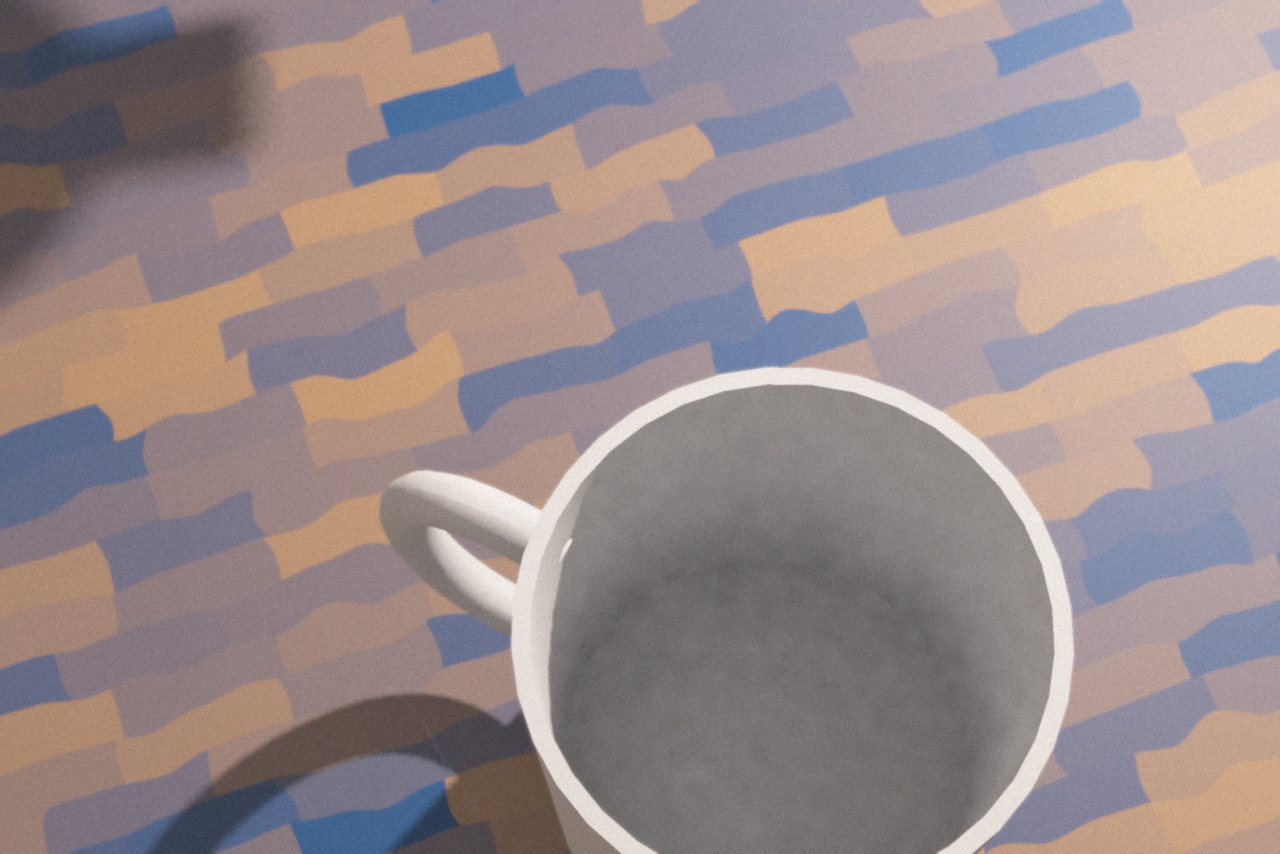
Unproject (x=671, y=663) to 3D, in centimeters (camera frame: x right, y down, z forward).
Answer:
(0.7, 5.0, 42.5)

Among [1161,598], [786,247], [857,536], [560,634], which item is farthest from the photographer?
[786,247]

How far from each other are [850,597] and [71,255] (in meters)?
0.195

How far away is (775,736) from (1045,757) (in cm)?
11.1

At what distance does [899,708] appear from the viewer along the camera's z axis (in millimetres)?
421

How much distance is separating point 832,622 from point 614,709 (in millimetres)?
50

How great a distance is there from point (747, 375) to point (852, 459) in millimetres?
37

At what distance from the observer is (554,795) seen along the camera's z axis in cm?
34.6

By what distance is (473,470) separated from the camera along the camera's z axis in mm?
445

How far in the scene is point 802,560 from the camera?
430 mm

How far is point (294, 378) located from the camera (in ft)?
1.489

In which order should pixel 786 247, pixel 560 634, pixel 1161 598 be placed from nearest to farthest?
pixel 560 634 → pixel 1161 598 → pixel 786 247

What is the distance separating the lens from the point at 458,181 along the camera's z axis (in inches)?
18.52

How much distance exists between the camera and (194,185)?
1.546 ft

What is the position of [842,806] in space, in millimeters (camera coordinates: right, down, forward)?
(42, 78, 414)

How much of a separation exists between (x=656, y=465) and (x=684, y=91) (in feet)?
0.487

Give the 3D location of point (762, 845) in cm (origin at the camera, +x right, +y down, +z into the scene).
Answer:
(2.5, 8.5, 41.2)

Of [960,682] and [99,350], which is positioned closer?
[960,682]

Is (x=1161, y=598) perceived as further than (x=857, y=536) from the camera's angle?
Yes

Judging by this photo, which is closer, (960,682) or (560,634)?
(560,634)

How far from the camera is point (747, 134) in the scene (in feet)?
1.553

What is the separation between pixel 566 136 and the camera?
474mm
